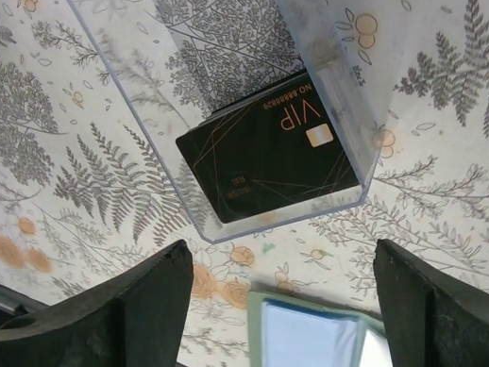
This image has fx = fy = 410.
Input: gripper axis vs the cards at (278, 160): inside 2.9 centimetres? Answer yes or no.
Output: yes
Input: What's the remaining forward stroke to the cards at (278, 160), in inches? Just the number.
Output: 2.3
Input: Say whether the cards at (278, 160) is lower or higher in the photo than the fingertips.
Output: higher
